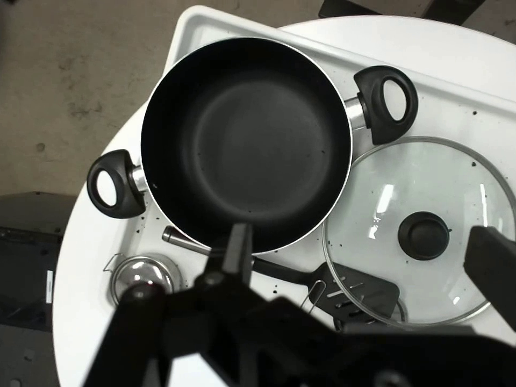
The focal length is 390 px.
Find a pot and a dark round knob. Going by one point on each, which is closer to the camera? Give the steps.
Pot: at (250, 124), depth ≈ 55.4 cm
Dark round knob: at (422, 233), depth ≈ 48.7 cm
Compare the depths: 48.7 < 55.4
Closer: dark round knob
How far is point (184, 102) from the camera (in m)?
0.516
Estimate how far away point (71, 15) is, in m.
1.333
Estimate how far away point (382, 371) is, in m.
0.074
